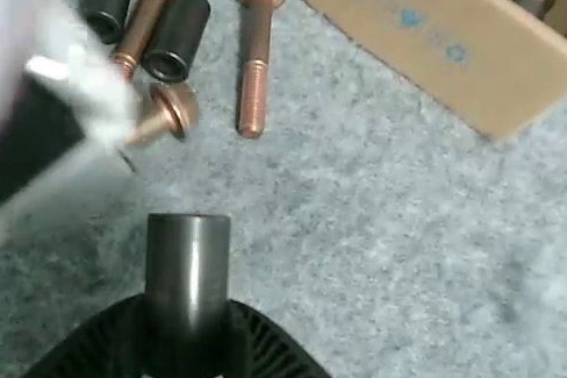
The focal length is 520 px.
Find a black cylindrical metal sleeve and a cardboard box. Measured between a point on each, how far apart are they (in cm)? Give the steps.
Black cylindrical metal sleeve: at (171, 50), depth ≈ 18.7 cm
Cardboard box: at (422, 0), depth ≈ 19.1 cm
Gap in the image plane ≈ 9.3 cm
Depth gap = 19.1 - 18.7 = 0.4 cm
Distance = √(gap in the image plane² + depth gap²) = √(9.3² + 0.4²) = 9.3 cm
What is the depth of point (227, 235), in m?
0.124
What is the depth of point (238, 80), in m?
0.205
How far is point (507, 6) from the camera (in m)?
0.175
